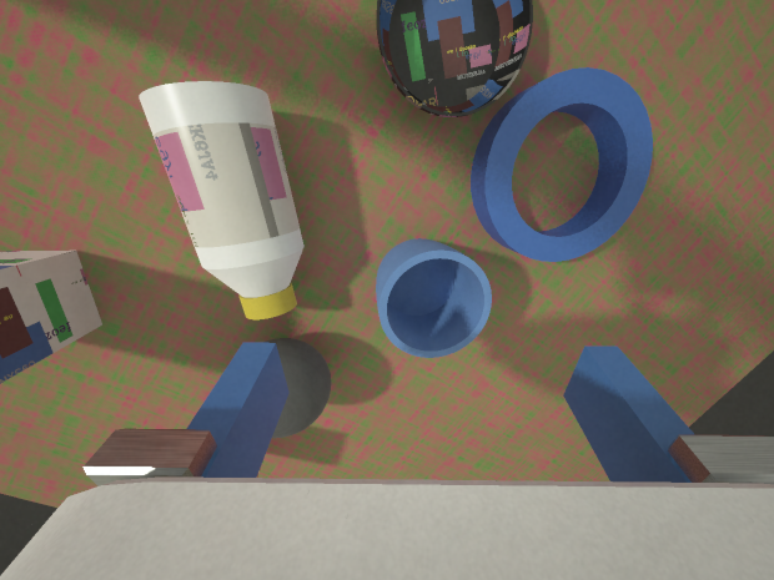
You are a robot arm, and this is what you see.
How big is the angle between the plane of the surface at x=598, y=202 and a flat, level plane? about 90°
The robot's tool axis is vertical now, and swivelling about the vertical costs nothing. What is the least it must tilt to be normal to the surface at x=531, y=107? about 0°
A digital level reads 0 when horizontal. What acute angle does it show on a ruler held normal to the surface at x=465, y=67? about 90°
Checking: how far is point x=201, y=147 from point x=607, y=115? about 219 millimetres
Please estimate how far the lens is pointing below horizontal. about 70°
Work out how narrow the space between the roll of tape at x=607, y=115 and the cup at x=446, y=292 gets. about 27 millimetres
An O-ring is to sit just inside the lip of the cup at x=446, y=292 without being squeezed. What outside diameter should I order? about 57 millimetres
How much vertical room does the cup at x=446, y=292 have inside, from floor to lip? about 48 millimetres
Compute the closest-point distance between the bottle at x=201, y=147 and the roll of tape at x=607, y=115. about 112 millimetres
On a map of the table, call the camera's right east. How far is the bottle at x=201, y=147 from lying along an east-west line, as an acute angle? about 82°
